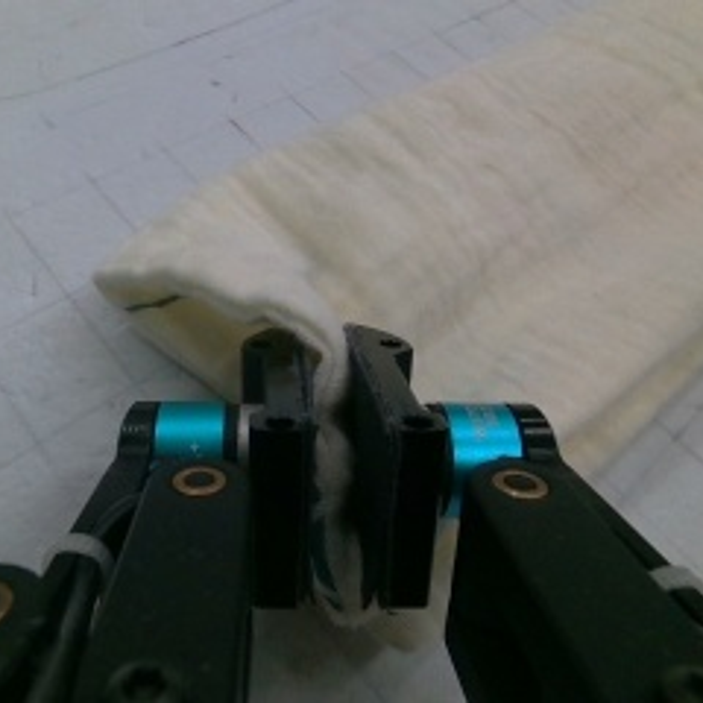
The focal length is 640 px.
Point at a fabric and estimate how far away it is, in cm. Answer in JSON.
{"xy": [552, 218], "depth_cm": 12.0}
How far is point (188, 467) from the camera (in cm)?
6.7
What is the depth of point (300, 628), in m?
0.10
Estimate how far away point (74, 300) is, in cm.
12.6
